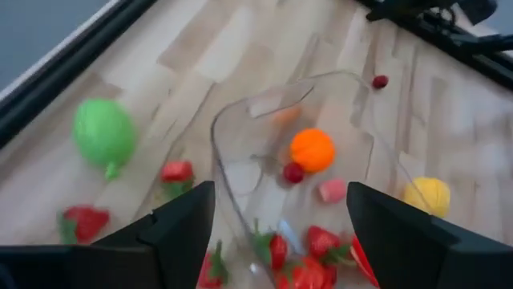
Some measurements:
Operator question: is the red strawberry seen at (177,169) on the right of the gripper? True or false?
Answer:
false
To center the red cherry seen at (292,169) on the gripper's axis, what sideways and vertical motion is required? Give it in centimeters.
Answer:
right by 2.8cm, down by 6.9cm
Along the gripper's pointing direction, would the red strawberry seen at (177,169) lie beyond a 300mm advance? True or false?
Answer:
false
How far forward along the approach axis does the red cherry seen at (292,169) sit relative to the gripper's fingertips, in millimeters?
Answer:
171mm
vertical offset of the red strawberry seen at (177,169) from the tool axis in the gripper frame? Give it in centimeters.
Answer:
down by 4.9cm
